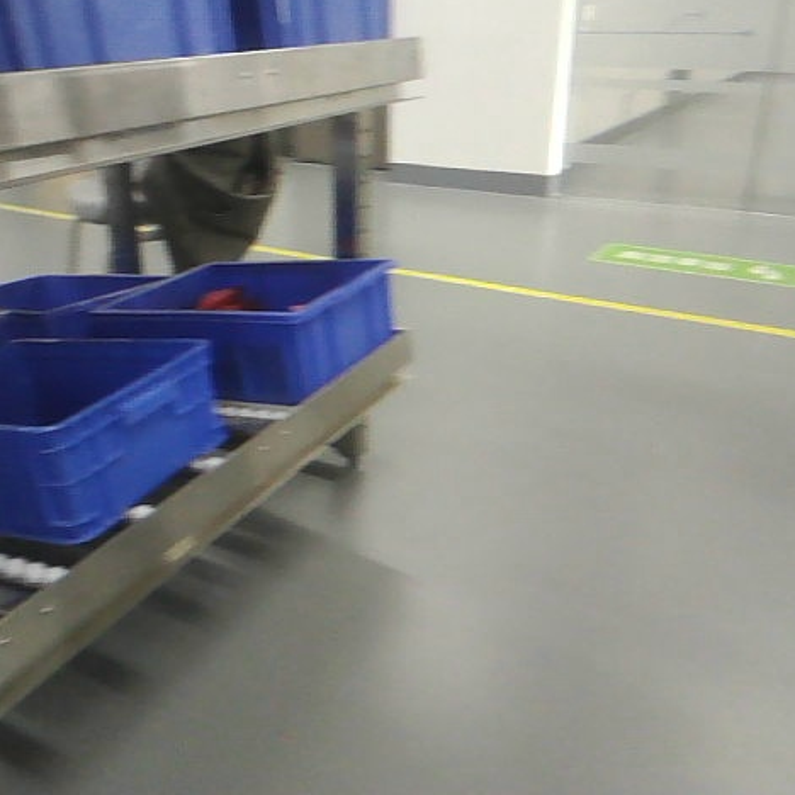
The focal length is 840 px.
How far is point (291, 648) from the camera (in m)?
1.364
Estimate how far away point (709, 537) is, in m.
1.617
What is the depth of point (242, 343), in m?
1.437
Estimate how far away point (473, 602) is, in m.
1.459
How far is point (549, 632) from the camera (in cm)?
138.7
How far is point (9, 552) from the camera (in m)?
1.103
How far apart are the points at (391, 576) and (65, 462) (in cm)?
68.9
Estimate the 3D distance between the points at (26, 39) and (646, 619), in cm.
124.3
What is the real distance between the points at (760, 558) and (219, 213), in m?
1.708
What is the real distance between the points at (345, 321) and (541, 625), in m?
0.606
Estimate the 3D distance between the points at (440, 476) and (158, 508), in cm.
83.7
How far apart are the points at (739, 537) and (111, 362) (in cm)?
120.7
